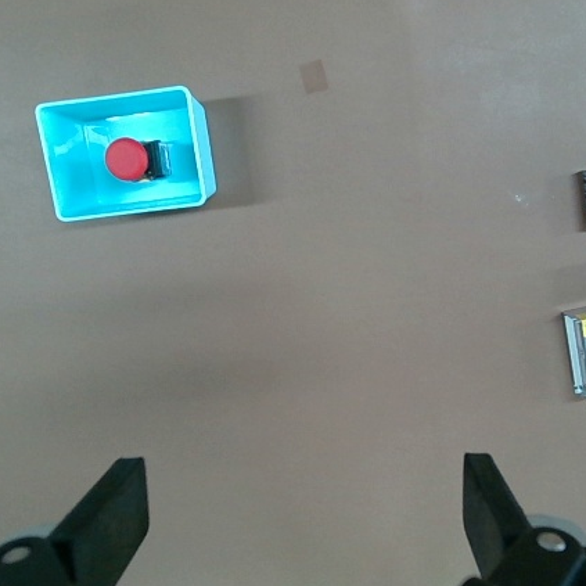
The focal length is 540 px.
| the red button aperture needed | 4 centimetres |
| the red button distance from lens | 49 centimetres |
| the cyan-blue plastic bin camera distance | 54 centimetres |
